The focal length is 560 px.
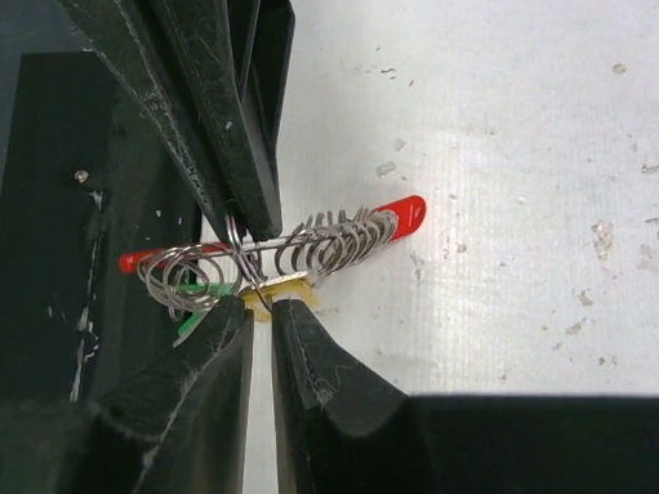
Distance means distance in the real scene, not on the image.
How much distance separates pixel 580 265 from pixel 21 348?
0.33m

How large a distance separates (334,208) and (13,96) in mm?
233

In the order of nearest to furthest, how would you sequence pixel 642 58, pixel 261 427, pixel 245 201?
pixel 245 201, pixel 261 427, pixel 642 58

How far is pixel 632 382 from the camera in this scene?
0.31m

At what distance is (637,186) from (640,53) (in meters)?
0.08

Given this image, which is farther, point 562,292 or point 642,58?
point 642,58

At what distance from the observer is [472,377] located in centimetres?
31.0

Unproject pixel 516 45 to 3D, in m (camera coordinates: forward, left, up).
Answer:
(0.344, -0.110, 0.120)

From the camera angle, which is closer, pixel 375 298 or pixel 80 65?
pixel 375 298

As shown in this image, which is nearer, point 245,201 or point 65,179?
point 245,201

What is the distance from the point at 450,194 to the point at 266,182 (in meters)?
0.20

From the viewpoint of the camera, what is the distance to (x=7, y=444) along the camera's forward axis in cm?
3.1

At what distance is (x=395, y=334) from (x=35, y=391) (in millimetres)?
216

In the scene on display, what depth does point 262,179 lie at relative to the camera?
0.14 metres

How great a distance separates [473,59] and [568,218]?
10.8 centimetres

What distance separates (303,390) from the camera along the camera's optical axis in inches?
3.43

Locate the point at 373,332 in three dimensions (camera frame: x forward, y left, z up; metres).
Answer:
(0.317, -0.023, -0.047)

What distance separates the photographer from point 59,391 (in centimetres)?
31.9

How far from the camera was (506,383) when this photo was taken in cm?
30.9

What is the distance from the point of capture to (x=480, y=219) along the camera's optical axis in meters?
0.33

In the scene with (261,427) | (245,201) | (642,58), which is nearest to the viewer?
(245,201)

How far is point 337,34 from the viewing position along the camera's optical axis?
353 millimetres

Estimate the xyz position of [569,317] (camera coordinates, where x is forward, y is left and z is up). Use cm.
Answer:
(31.3, -12.7, -3.8)
